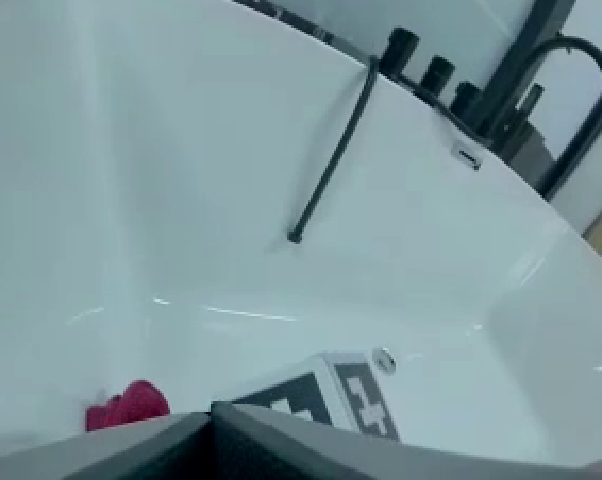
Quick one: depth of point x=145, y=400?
~8.4 in

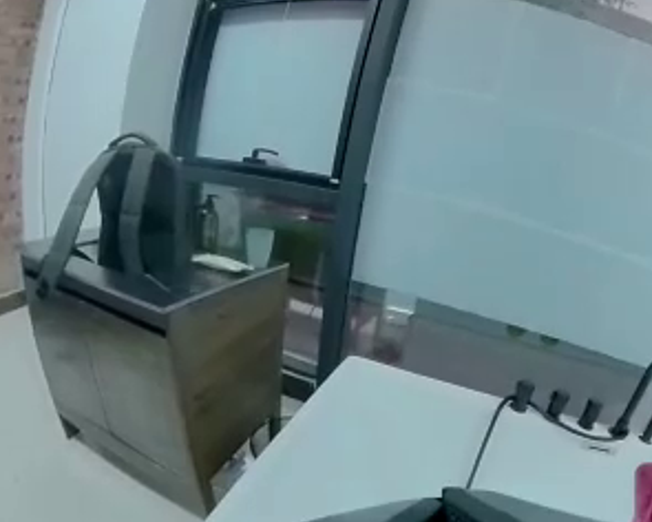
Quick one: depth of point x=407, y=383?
~28.8 in

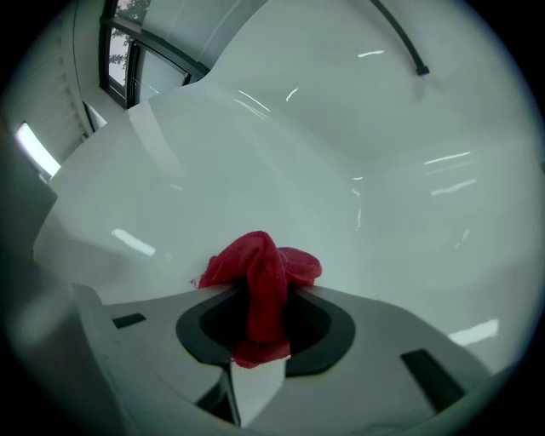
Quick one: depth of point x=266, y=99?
~7.6 in

